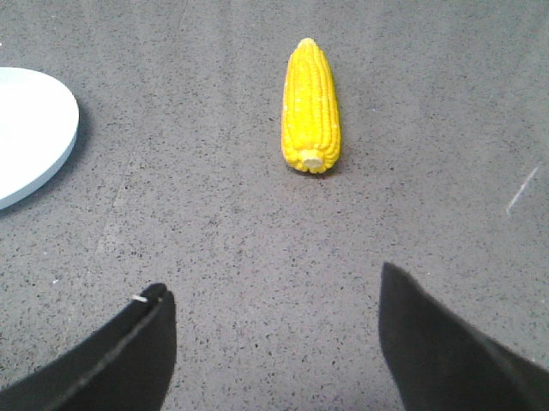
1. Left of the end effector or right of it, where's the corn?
Right
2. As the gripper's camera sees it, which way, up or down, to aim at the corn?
Up
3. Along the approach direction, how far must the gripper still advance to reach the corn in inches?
10.8 in
